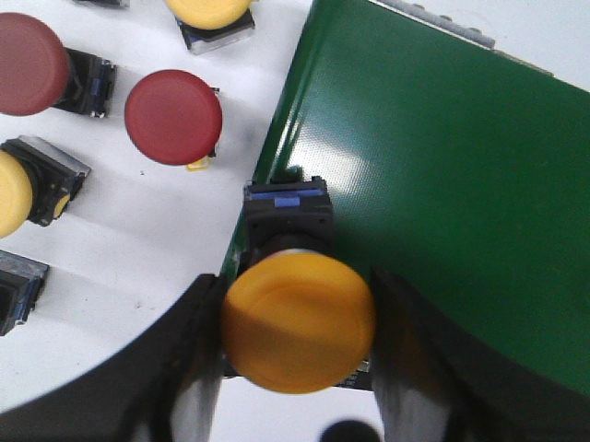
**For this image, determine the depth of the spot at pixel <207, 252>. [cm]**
26.7 cm

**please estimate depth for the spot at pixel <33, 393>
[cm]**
26.9 cm

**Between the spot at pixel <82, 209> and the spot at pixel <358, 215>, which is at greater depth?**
The spot at pixel <82, 209>

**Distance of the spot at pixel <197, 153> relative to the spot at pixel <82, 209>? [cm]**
10.8 cm

